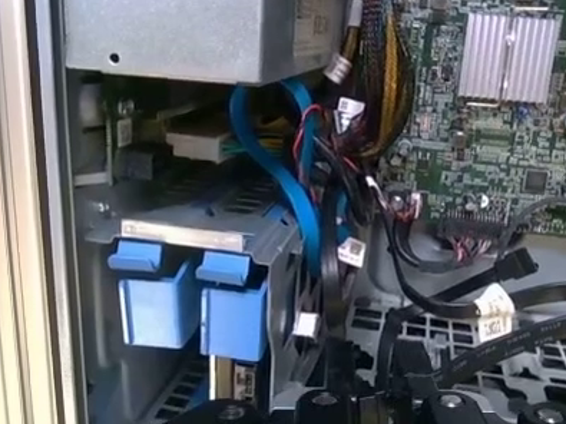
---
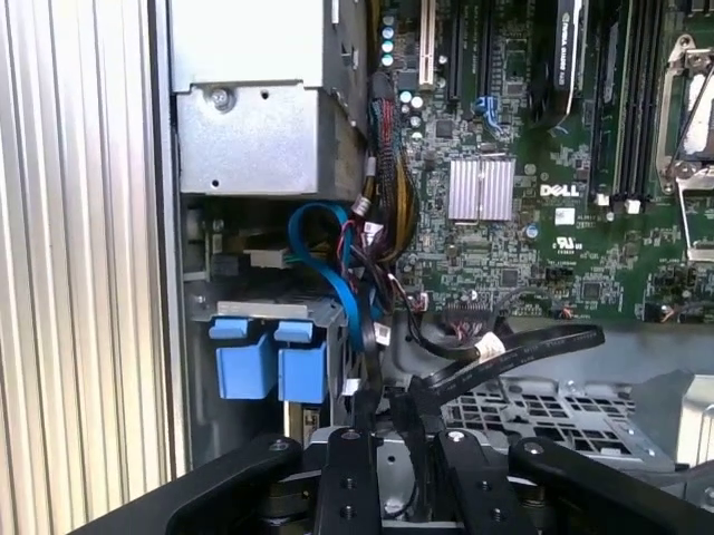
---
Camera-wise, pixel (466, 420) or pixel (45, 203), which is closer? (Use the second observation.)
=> Pixel (466, 420) is nearer.
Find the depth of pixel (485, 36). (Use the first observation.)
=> Looks like 26.8 centimeters.
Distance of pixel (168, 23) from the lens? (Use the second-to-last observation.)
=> 16.4 centimeters.
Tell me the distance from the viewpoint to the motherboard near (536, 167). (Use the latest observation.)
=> It's 30.7 centimeters away.
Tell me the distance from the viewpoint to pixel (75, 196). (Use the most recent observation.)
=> The depth is 38.1 centimeters.
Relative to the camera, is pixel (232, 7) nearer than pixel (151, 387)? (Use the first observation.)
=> Yes
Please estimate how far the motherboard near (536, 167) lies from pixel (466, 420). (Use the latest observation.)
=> approx 18.1 centimeters
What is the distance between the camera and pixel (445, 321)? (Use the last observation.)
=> The camera is 32.7 centimeters from pixel (445, 321).
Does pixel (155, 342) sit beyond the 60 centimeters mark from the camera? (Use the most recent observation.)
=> No
